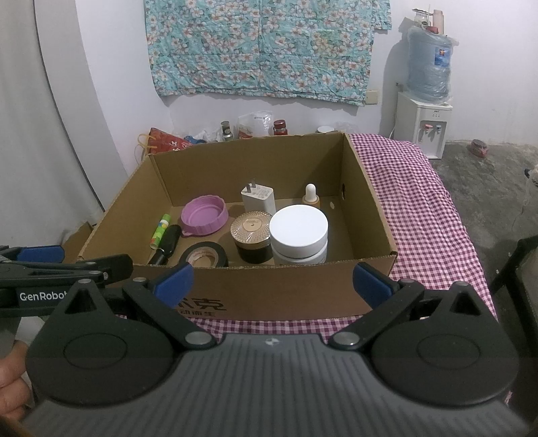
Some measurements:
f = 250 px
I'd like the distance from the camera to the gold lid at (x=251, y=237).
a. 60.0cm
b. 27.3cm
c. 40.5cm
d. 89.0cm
b.
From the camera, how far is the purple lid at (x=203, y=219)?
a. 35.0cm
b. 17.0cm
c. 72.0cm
a.
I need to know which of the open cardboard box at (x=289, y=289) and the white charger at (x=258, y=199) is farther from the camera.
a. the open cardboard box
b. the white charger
b.
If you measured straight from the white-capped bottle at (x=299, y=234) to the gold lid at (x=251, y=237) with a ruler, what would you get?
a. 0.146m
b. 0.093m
b.
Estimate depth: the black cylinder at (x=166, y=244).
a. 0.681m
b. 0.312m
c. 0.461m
b.
